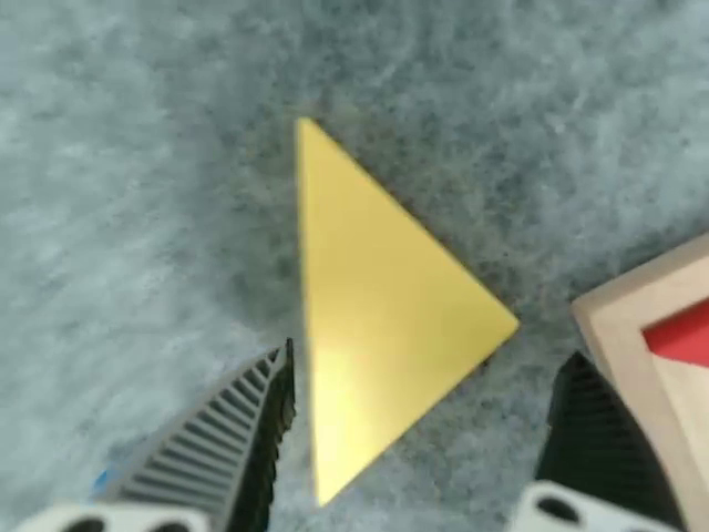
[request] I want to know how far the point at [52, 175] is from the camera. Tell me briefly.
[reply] The range from the camera to the point at [52, 175] is 12.3 cm.
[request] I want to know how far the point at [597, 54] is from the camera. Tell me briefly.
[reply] The range from the camera to the point at [597, 54] is 11.3 cm.
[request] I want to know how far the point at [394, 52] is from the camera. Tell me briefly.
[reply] The range from the camera to the point at [394, 52] is 11.4 cm.
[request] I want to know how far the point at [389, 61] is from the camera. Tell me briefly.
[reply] The range from the camera to the point at [389, 61] is 11.5 cm.
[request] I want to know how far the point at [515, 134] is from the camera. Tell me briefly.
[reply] The range from the camera to the point at [515, 134] is 11.8 cm.
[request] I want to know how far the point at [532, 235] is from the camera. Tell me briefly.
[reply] The range from the camera to the point at [532, 235] is 12.6 cm.
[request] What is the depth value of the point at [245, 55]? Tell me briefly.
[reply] The point at [245, 55] sits 11.6 cm from the camera.
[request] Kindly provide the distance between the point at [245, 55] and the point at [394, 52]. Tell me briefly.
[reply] The point at [245, 55] and the point at [394, 52] are 3.4 cm apart.
